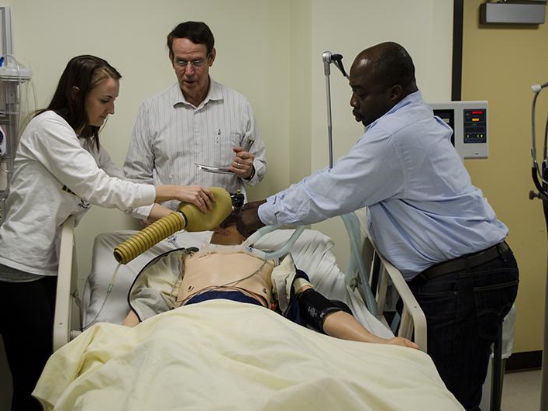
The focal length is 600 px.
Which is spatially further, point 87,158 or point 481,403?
point 481,403

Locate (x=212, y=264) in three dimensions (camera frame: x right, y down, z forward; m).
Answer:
(-0.23, 0.22, 2.20)

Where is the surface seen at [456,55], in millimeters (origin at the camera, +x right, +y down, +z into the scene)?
(907, -744, 2974)

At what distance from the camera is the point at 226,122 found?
9.18 feet

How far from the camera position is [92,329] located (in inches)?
68.4

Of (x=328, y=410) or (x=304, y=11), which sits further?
(x=304, y=11)

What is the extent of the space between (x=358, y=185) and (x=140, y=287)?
89 centimetres

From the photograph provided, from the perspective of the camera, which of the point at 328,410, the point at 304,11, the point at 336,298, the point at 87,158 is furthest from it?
the point at 304,11

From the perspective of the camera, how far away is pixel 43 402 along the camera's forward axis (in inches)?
64.2

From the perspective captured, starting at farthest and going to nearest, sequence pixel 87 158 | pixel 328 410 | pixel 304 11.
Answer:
pixel 304 11 → pixel 87 158 → pixel 328 410

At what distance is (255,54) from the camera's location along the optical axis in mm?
3122

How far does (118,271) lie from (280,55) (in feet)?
4.90

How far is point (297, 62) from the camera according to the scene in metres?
3.08

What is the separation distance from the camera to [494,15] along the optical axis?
3.08 metres

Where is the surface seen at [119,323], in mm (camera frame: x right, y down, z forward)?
(-558, 427, 2143)

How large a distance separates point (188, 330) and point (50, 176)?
79cm

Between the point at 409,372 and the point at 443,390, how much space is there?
91 mm

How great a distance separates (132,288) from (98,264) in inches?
11.8

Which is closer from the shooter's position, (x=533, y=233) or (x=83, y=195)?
(x=83, y=195)

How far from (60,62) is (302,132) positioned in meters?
1.21

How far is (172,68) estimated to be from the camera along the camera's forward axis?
2.97 m

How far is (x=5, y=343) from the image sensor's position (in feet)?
6.83

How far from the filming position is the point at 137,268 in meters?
2.40
